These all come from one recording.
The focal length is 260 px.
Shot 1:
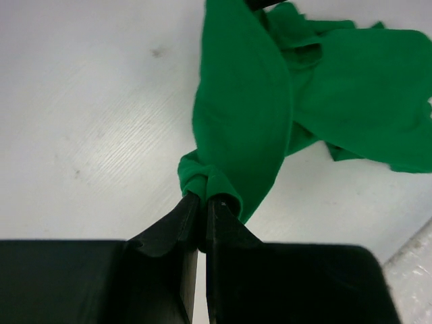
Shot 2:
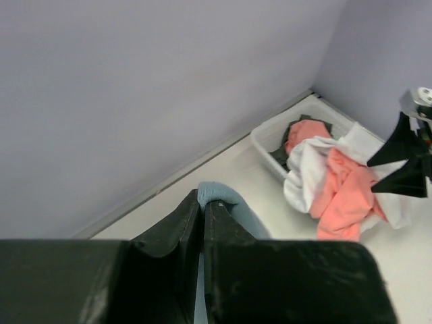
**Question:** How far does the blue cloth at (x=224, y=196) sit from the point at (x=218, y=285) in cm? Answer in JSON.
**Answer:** {"estimate_cm": 10}

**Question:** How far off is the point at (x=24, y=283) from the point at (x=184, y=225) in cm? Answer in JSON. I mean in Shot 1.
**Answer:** {"estimate_cm": 6}

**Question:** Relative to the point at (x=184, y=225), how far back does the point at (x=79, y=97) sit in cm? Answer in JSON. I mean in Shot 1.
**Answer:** {"estimate_cm": 25}

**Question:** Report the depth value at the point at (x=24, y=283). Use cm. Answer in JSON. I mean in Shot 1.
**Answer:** {"estimate_cm": 3}

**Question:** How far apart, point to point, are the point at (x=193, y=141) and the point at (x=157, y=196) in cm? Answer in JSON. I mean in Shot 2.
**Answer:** {"estimate_cm": 17}

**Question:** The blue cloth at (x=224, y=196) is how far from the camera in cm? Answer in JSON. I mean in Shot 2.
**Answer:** {"estimate_cm": 13}

